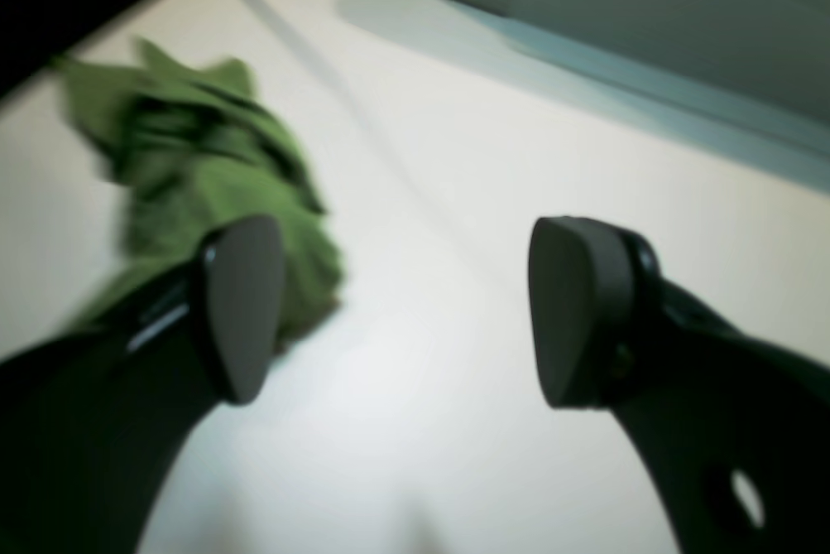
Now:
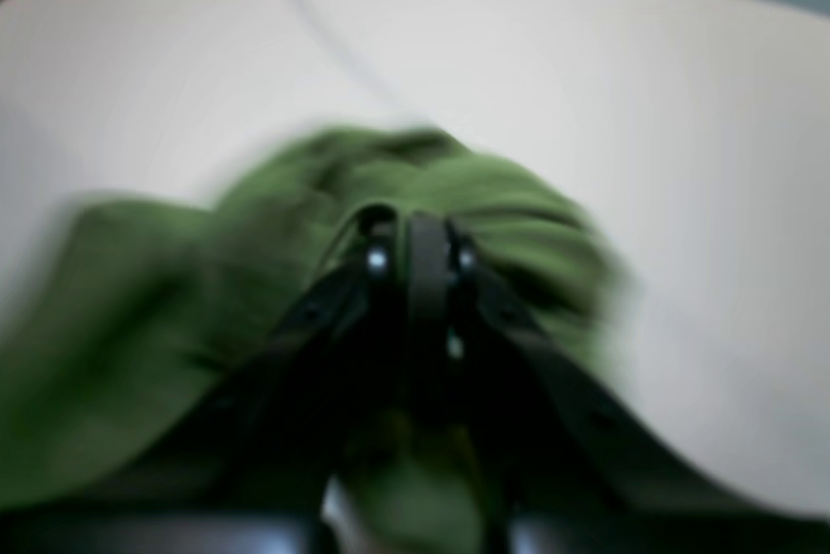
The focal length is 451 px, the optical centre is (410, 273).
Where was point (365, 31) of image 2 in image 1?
[492, 155]
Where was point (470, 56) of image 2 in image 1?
[588, 195]
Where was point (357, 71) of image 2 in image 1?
[491, 201]
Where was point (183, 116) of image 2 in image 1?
[336, 234]
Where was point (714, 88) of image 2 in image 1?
[797, 255]
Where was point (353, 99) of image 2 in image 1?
[492, 234]
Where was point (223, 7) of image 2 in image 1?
[356, 108]
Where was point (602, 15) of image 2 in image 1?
[696, 160]
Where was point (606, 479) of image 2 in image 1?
on the gripper
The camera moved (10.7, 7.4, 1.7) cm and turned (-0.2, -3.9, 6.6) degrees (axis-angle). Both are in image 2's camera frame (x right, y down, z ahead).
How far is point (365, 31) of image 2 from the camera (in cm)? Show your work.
Same point in image 1: (492, 155)
Lens distortion: small
Corrected for the turn = (492, 155) rotated by (0.2, 3.9, -6.6) degrees = (510, 141)
Parallax in x = 510 - 365 = 145 px
Pixels from centre = 510 - 410 = 100 px
Depth = (focal length · move right - pixels from centre · move ahead) / parallax = (451 · 10.7 - 100 · 1.7) / 145 = (4825.7 - 170) / 145 = 4655.7 / 145 = 32.1 cm
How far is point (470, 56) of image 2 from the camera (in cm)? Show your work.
Same point in image 1: (588, 195)
Lens distortion: small
Corrected for the turn = (588, 195) rotated by (0.2, 3.9, -6.6) degrees = (614, 169)
Parallax in x = 614 - 470 = 144 px
Pixels from centre = 614 - 410 = 204 px
Depth = (focal length · move right - pixels from centre · move ahead) / parallax = (451 · 10.7 - 204 · 1.7) / 144 = (4825.7 - 346.8) / 144 = 4478.9 / 144 = 31.1 cm
